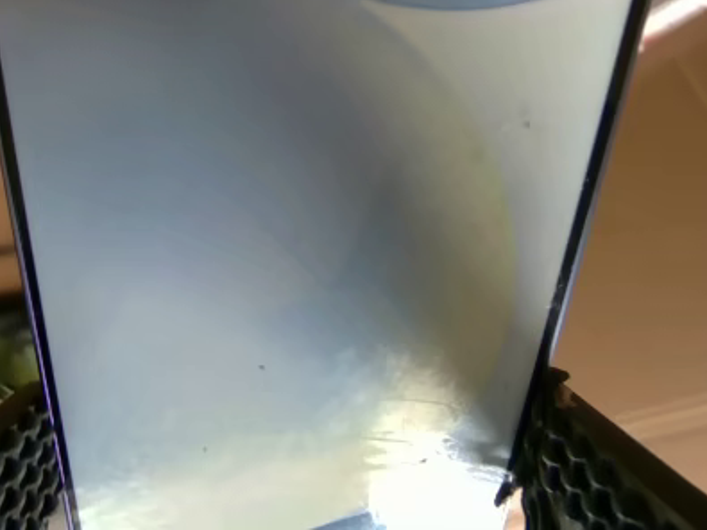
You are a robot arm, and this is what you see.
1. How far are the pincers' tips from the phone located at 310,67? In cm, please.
Approximately 5.8 centimeters.
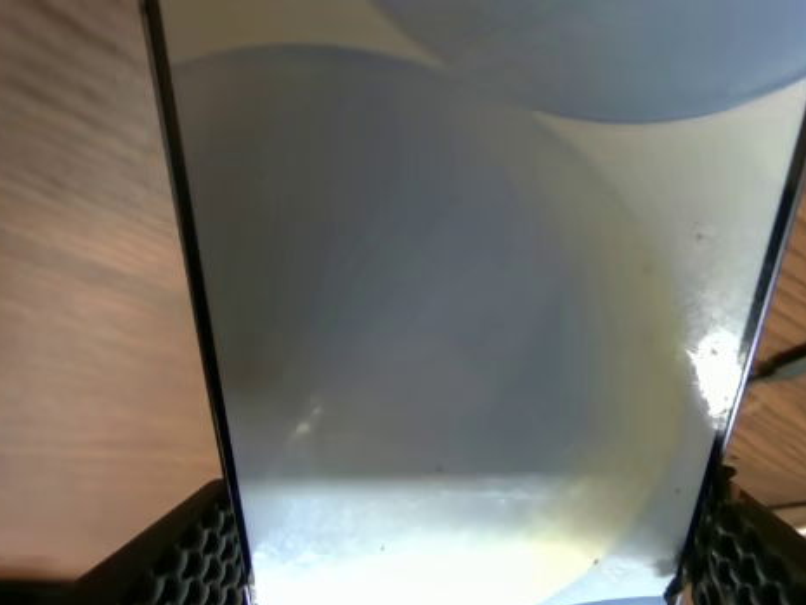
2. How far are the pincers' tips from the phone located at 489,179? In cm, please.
Approximately 5.8 centimeters.
